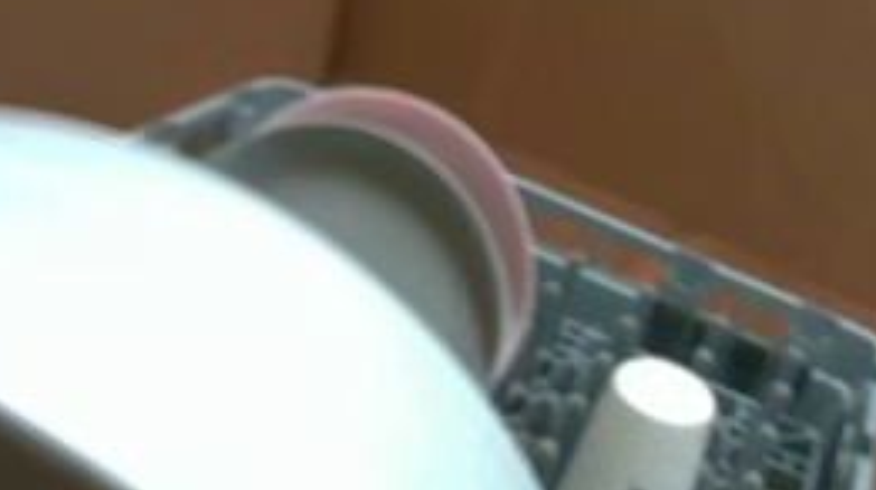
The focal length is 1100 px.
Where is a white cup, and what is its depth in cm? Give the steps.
Location: (652, 417)
Edges: (584, 429), (696, 474)
Span in pixels = sqrt((696 - 584)**2 + (474 - 429)**2) = 121 px
Actual span ~ 6.4 cm
Depth = focal length * actual span / span in pixels = 1100 * 6.4 / 121 = 58.2 cm
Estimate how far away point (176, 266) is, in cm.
7.7
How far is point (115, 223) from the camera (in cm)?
7.8
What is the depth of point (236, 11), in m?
0.892
